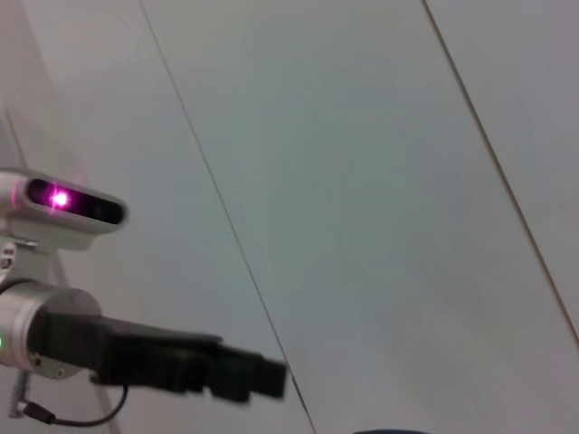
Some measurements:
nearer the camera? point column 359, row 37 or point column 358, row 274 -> point column 359, row 37
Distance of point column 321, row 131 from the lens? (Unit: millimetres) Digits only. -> 529
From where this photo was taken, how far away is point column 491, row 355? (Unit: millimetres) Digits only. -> 461
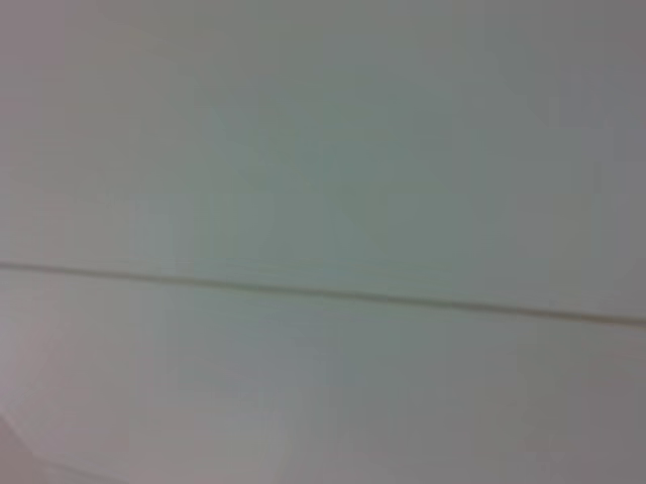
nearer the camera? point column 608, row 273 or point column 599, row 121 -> point column 599, row 121
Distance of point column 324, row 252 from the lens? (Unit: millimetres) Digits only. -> 380
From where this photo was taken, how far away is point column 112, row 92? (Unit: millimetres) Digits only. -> 351
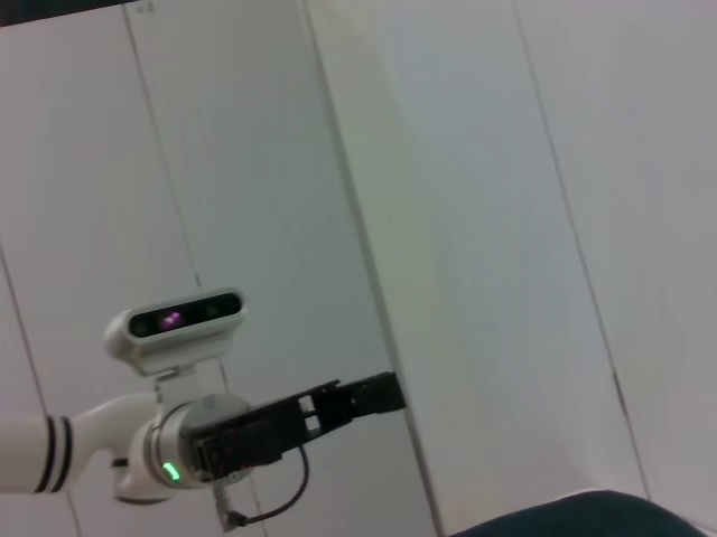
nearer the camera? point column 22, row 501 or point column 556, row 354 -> point column 556, row 354
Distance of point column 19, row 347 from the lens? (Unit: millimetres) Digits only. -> 1355
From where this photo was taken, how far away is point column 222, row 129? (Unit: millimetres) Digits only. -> 1415
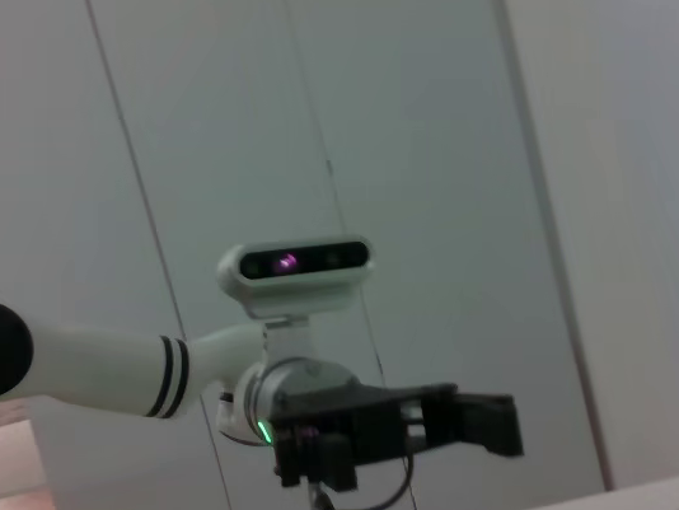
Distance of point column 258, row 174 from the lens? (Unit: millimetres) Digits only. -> 1416
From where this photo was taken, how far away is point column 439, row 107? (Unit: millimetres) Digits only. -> 1381
